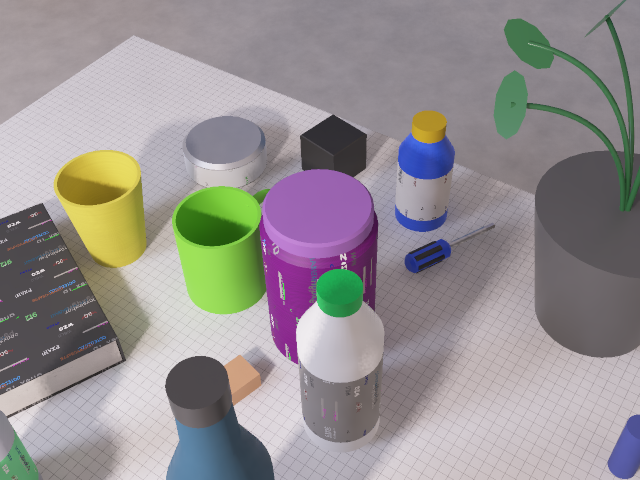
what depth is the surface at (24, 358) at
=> About 632 mm
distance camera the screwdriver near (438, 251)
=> About 720 mm
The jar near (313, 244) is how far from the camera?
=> About 548 mm
